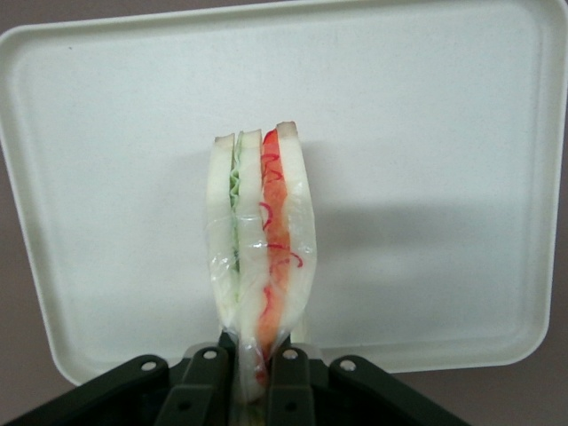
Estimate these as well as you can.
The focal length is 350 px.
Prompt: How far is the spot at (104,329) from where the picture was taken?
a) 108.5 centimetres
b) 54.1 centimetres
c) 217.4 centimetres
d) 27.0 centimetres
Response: d

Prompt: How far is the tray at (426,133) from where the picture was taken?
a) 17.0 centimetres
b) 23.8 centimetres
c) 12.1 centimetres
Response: b

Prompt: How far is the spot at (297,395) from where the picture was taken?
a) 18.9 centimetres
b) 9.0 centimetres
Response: b

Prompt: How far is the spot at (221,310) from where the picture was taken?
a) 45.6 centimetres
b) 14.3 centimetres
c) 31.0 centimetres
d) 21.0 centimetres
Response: b

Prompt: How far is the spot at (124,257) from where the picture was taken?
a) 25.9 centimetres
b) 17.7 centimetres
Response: a

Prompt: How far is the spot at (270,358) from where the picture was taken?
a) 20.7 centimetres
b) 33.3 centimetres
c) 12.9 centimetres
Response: c

